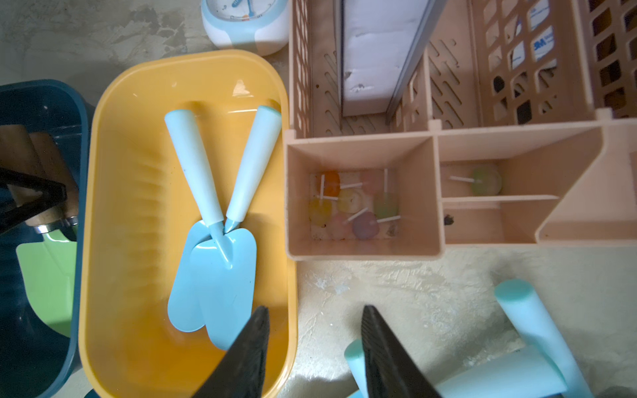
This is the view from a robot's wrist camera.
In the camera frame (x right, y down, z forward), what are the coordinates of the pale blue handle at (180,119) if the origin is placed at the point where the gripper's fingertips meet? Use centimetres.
-12.3, -11.7, 10.9
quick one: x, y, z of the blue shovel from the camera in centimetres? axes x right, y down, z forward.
-9.3, 7.8, 20.6
